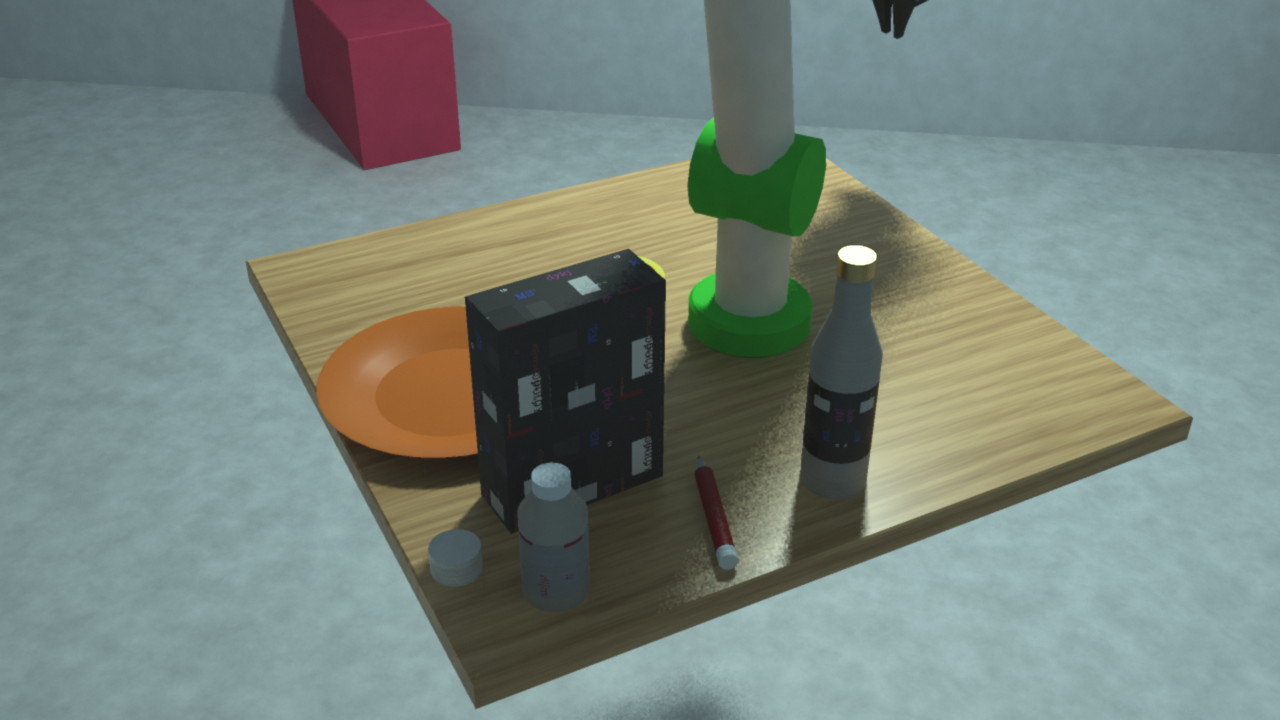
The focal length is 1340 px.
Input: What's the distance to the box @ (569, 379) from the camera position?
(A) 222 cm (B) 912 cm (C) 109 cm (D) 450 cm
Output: C
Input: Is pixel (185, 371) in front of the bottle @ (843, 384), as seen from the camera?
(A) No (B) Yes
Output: A
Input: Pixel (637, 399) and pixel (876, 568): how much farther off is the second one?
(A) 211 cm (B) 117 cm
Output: B
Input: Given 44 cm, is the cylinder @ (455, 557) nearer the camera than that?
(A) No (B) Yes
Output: A
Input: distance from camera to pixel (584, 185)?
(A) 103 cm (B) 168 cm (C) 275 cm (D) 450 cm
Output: B
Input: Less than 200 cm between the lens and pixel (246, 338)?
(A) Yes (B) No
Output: B
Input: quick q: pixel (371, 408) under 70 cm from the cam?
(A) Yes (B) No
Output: B
